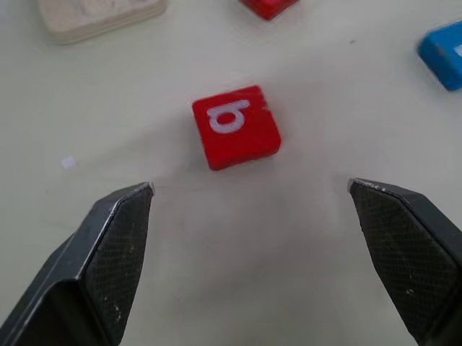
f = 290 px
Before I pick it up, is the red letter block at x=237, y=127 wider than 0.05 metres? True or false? false
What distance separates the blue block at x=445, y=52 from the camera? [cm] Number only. 12.9
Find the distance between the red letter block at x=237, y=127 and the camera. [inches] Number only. 4.6
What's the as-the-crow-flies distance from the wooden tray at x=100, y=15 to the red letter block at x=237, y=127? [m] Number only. 0.098
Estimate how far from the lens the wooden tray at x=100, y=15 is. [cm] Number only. 14.5
